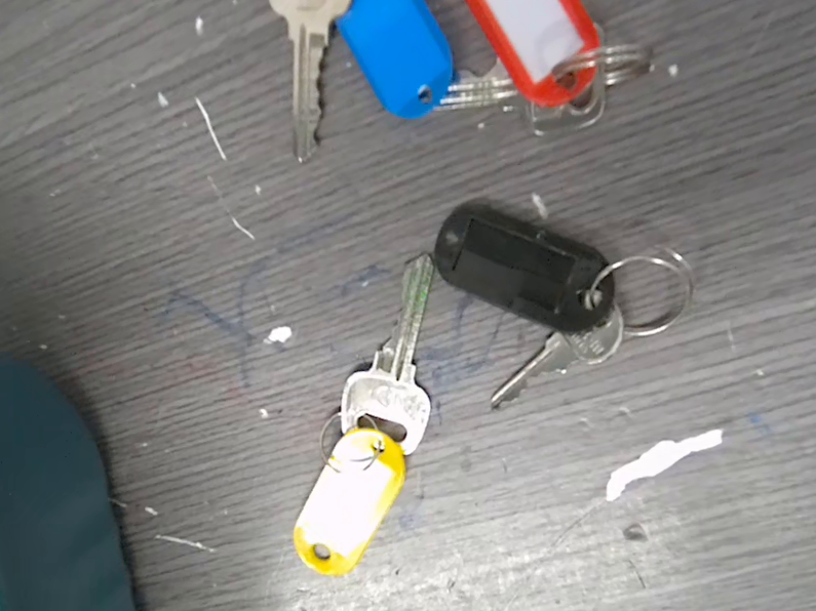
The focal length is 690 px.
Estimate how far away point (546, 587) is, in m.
0.20
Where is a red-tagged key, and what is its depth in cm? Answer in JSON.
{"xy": [531, 14], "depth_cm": 16.6}
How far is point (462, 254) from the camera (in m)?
0.18
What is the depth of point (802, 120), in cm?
16.3
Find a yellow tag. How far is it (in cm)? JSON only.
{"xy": [360, 480], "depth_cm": 20.1}
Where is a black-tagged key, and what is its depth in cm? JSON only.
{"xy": [504, 258], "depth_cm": 18.0}
